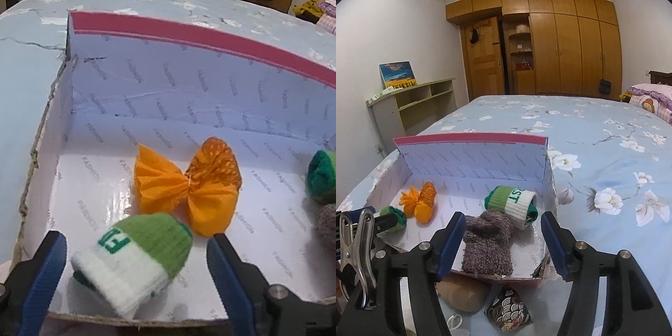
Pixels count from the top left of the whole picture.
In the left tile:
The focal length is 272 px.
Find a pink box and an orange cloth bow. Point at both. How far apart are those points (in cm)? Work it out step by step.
Pink box: at (216, 40), depth ≈ 16.8 cm
Orange cloth bow: at (185, 184), depth ≈ 16.2 cm
Offset across the image ≈ 10.2 cm
Depth offset = 16.8 - 16.2 = 0.6 cm
Total distance = √(offset across the image² + depth offset²) = √(10.2² + 0.6²) = 10.2 cm
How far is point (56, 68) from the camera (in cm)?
30.1
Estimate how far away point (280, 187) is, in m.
0.20
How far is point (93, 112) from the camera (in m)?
0.22
